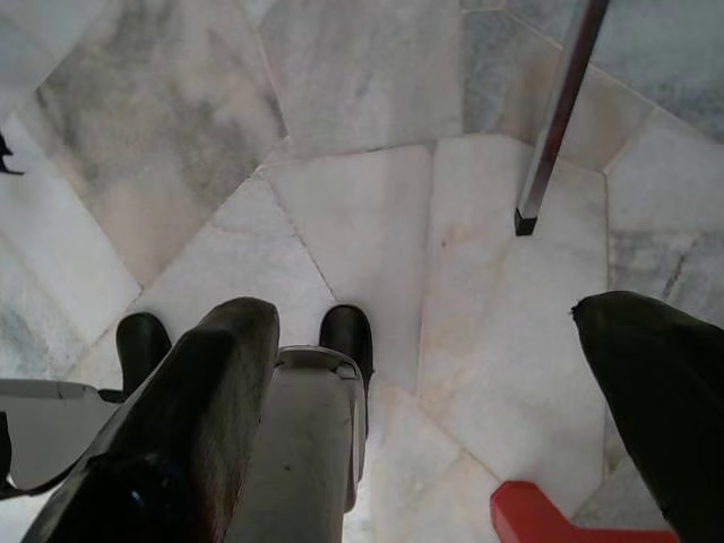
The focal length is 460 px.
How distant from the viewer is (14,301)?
65.4 cm

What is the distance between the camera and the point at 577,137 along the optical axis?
0.630m

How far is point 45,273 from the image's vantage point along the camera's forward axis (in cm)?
65.2

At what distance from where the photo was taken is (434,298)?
633mm

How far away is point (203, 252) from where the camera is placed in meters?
0.643

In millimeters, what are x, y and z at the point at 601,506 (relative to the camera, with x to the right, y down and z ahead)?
(326, 327, 624)

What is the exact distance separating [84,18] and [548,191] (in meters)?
0.710

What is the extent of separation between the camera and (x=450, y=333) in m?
0.632

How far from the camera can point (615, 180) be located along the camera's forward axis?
24.76 inches

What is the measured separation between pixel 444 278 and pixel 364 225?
132 mm

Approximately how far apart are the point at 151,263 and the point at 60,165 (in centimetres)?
19.7

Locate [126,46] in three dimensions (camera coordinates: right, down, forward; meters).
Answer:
(-0.344, -0.320, 0.652)

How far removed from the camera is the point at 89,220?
0.650 meters

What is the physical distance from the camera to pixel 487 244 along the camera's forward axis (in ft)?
2.071

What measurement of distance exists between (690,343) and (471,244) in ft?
1.879

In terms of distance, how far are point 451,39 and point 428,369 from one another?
1.517 ft

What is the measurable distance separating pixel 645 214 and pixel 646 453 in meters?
0.655

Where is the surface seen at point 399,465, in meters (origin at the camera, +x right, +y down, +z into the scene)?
(0.050, 0.274, 0.633)
